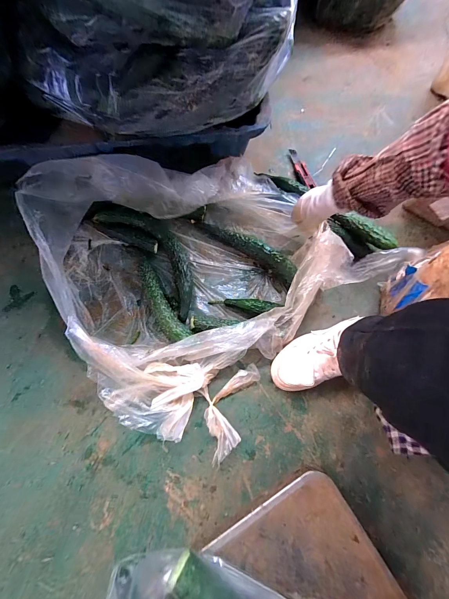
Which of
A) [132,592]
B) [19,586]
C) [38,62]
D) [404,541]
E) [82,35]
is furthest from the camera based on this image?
[404,541]

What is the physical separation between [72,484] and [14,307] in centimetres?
36.8

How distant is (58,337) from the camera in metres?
0.551

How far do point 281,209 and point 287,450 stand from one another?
51.0 centimetres

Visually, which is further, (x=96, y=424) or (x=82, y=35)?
(x=96, y=424)

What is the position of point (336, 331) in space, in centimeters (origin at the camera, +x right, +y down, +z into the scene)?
(20.1, 5.7, 47.6)

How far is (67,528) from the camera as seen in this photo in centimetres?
45.1

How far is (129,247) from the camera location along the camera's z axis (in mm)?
610

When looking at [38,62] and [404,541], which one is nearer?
[38,62]

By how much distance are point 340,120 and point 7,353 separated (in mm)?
1059

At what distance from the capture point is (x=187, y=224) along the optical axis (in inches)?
25.29

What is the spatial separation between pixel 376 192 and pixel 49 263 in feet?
1.745

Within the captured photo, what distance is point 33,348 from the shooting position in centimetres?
54.2

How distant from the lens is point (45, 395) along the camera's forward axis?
1.671 feet

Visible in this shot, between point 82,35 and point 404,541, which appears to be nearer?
point 82,35

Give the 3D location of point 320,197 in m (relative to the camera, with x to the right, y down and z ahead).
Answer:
(0.173, -0.184, 0.479)

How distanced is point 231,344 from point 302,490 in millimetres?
248

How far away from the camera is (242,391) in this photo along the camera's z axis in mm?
536

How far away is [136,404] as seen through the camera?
19.09 inches

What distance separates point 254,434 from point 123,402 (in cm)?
25.4

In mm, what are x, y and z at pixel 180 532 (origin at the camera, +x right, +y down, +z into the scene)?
(-76, 407, 462)

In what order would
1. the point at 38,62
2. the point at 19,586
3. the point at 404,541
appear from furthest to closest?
the point at 404,541 → the point at 19,586 → the point at 38,62

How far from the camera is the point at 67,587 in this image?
1.411ft
